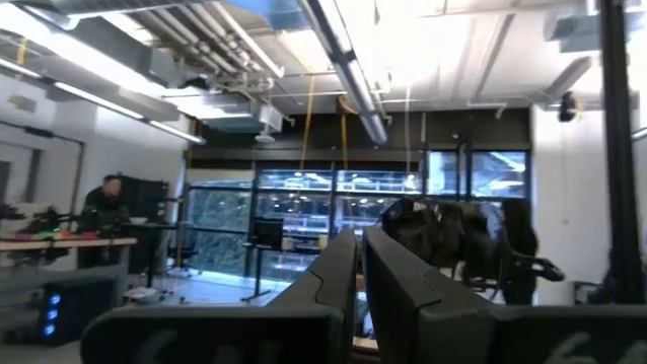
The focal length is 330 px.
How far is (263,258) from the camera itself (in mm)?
4955

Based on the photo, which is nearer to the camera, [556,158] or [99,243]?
[99,243]

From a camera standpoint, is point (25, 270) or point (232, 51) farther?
point (232, 51)

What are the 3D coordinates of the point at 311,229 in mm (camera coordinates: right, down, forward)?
(-174, 721, 4977)

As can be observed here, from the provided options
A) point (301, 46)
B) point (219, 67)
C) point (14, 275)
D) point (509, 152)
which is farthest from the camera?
point (509, 152)

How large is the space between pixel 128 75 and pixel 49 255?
199.4cm

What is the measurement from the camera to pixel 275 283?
481.5cm

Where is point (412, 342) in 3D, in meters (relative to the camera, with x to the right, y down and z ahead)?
(0.017, 0.030, 0.061)

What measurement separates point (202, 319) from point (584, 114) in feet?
18.010

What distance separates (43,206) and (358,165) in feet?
12.397

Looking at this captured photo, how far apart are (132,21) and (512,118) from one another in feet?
16.219

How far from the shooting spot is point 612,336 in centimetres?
3.5

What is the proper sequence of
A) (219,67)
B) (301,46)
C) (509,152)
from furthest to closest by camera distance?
(509,152) → (219,67) → (301,46)

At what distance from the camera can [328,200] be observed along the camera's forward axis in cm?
503.8

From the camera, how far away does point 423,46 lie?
140.12 inches

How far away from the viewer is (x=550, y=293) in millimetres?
3912

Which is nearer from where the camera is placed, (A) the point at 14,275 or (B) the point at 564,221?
(A) the point at 14,275

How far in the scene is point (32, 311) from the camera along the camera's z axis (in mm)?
2872

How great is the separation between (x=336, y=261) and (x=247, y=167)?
548.3 cm

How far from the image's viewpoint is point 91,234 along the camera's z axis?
3.276 metres

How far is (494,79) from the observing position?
4.135m

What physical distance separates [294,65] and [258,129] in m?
1.484

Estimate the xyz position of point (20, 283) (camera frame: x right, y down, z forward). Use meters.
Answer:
(-2.538, 0.850, 2.746)
